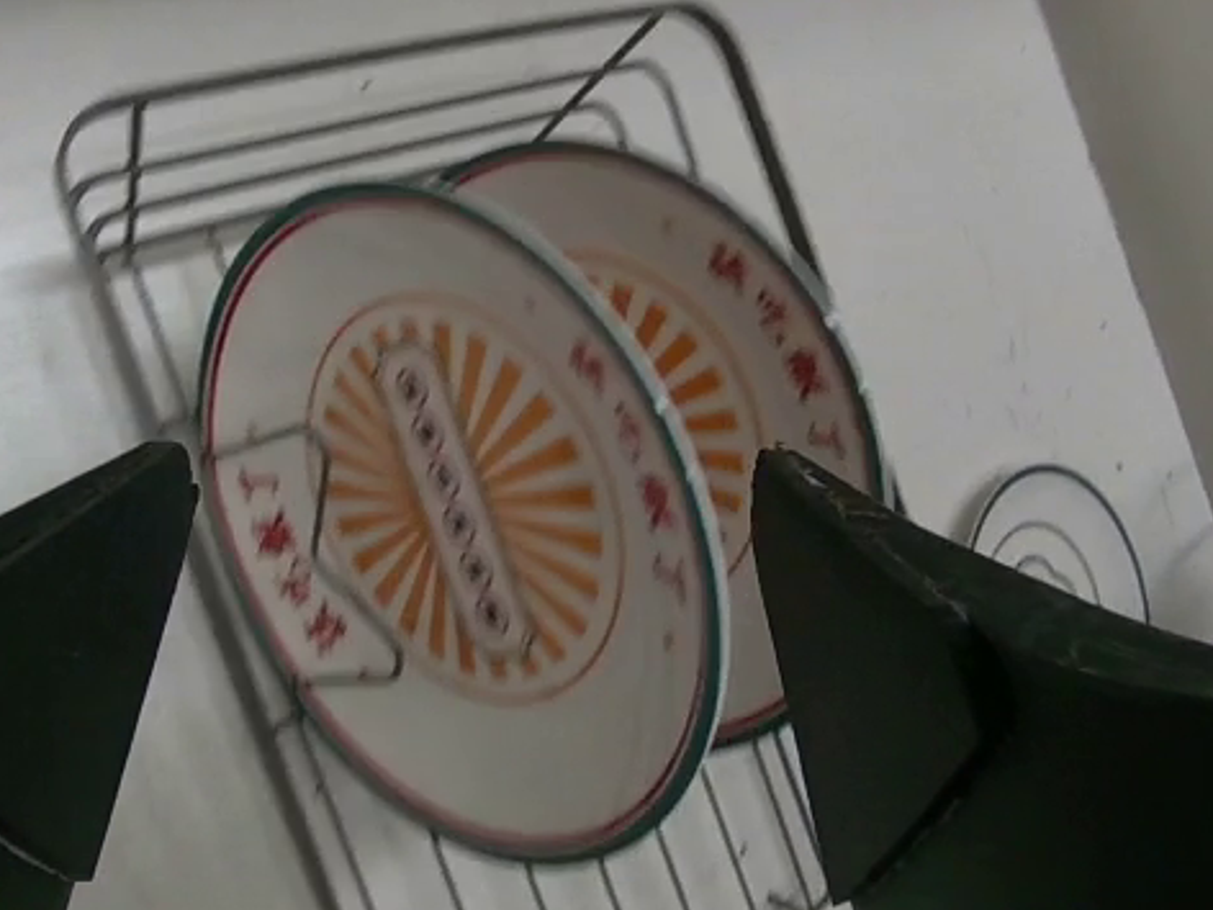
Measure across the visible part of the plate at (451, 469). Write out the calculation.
Real size ≈ 19.1 cm
Edges: (303, 198), (625, 842)
Size in the image = sqrt((625 - 303)^2 + (842 - 198)^2) = 720 px
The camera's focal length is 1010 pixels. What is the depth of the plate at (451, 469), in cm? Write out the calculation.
Distance = focal length * real size / size in the image = 1010 * 19.1 / 720 = 26.8 cm
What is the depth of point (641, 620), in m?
0.254
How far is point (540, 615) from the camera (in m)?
0.281
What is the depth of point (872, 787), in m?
0.101
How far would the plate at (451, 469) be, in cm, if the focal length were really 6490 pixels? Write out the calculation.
Distance = focal length * real size / size in the image = 6490 * 19.1 / 720 = 172.2 cm
